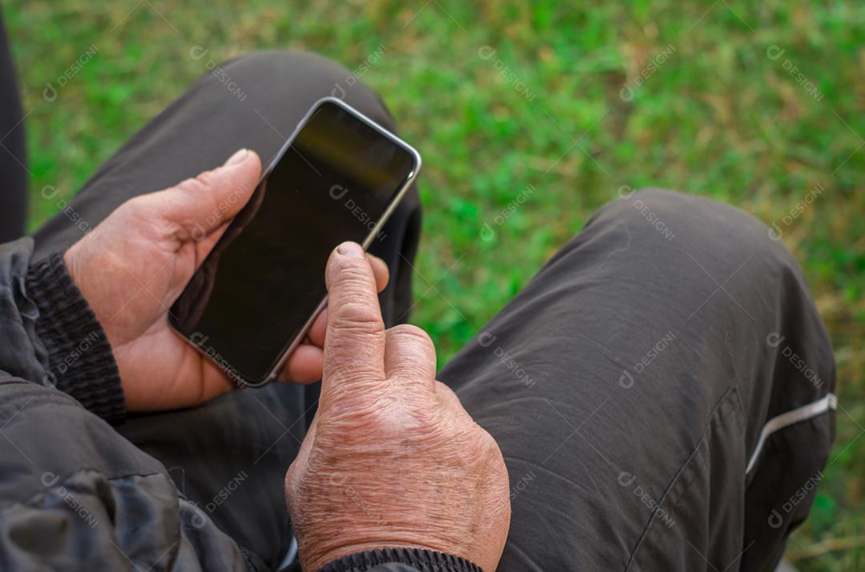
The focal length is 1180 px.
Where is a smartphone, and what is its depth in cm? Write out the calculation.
Pixel: (293, 240)
Endpoints: (210, 357), (374, 121)
Size in pixels = sqrt((374 - 210)**2 + (357 - 121)**2) = 287 px
Physical size ~ 13.0 cm
Depth = focal length * physical size / size in pixels = 1180 * 13.0 / 287 = 53.4 cm
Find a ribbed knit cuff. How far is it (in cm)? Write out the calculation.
Pixel: (74, 341)
Endpoints: (38, 262), (110, 420)
Size in pixels = sqrt((110 - 38)**2 + (420 - 262)**2) = 174 px
Physical size ~ 7.3 cm
Depth = focal length * physical size / size in pixels = 1180 * 7.3 / 174 = 49.5 cm
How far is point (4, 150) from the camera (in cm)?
59.3
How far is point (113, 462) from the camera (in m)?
0.421
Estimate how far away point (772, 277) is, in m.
0.533
